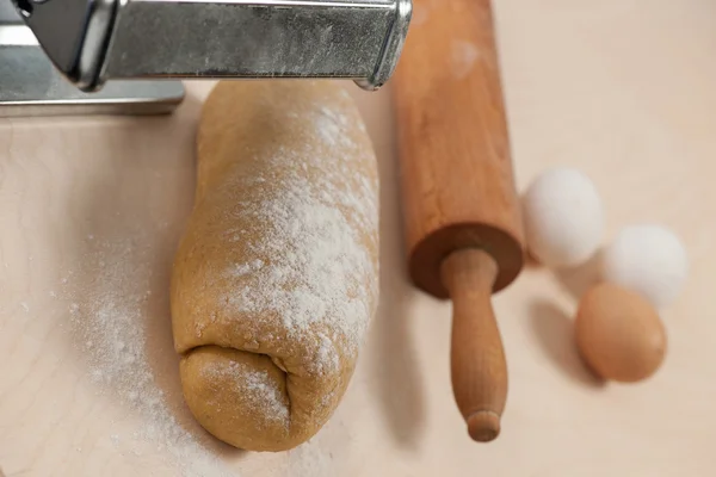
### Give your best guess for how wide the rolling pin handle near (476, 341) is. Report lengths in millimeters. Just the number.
25

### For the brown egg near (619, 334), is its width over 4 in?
Nope

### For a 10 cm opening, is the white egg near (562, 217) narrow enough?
Yep

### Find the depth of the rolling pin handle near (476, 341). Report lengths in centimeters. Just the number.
64.5

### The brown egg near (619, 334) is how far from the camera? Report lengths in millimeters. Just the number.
703

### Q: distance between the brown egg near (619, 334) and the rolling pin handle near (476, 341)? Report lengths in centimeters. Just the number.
10.4

